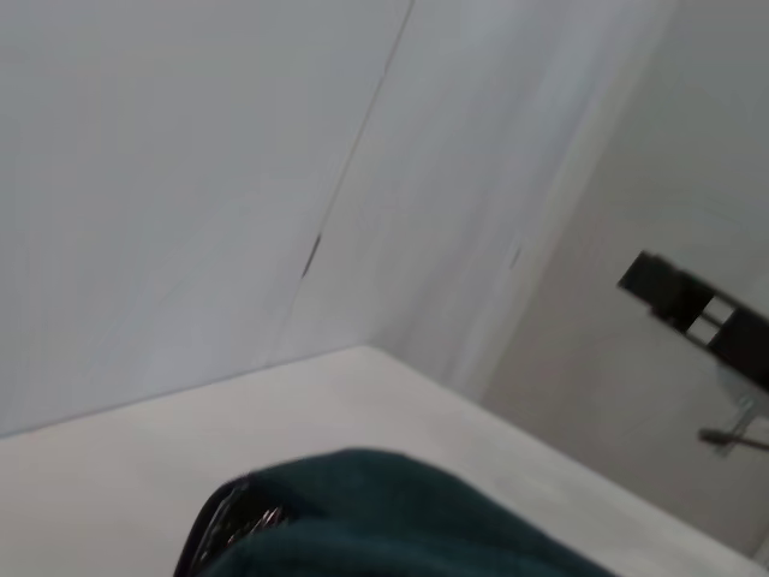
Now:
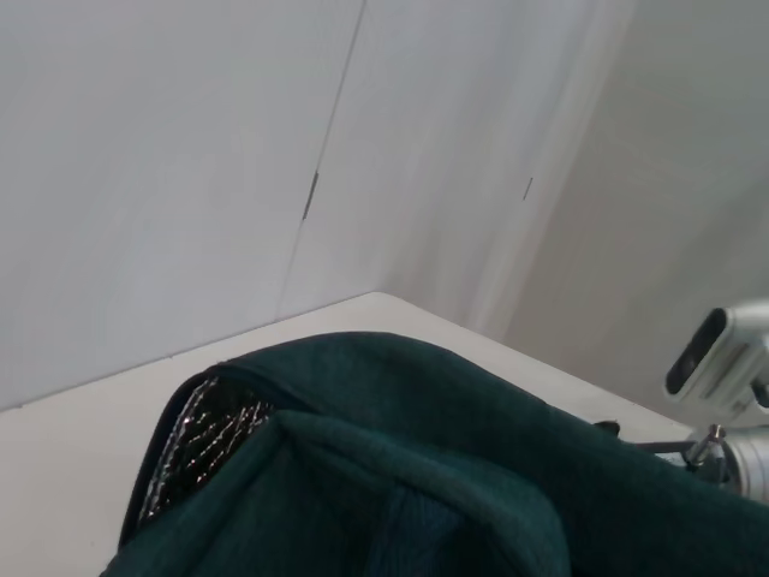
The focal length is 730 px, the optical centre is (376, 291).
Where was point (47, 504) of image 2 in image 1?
[49, 525]
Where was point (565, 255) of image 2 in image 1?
[548, 321]
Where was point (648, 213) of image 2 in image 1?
[630, 289]
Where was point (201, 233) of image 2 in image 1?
[209, 286]
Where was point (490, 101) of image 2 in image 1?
[486, 177]
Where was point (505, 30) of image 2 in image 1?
[505, 116]
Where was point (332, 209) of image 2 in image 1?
[329, 269]
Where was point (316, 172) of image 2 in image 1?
[319, 234]
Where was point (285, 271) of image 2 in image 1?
[280, 322]
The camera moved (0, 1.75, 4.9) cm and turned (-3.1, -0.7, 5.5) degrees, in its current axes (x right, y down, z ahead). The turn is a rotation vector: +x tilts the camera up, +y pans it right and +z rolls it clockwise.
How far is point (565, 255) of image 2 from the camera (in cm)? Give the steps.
Same point in image 1: (548, 321)
Lens distortion: small
Without the rotation = (548, 321) rotated by (3.1, 0.7, -5.5) degrees = (558, 264)
Shift in y = 264 − 255 = 9 px, too small to triangulate
Depth by eye ≈ 145.2 cm
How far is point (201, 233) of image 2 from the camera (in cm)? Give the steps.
Same point in image 1: (209, 286)
Lens distortion: small
Without the rotation = (209, 286) rotated by (3.1, 0.7, -5.5) degrees = (217, 262)
Shift in y = 262 − 233 = 29 px
Pixels from centre = 262 − 291 = -29 px
Depth = (focal length × move down − pixels from centre × move ahead) / shift = (730 × 1.75 − (-29) × 4.9) / 29 = (1277.5 − (-142.1)) / 29 = 1419.6 / 29 = 49.0 cm
